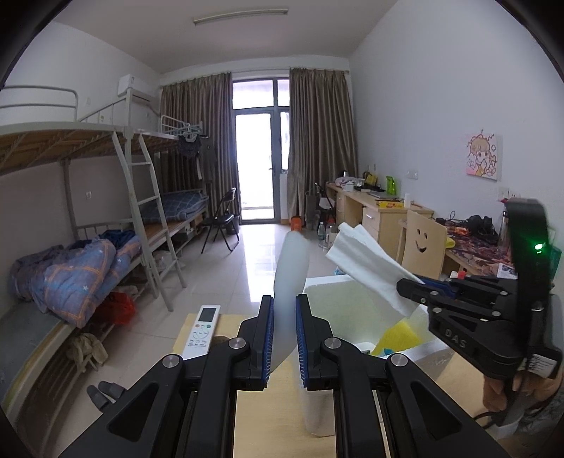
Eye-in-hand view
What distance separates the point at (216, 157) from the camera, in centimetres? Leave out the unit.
319.3
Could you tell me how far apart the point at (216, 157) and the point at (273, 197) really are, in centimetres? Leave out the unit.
119.5
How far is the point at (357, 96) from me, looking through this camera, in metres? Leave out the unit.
2.722
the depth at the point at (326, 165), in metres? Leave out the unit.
3.320
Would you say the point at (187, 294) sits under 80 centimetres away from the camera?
Nope.
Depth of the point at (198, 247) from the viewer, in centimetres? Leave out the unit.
280.7
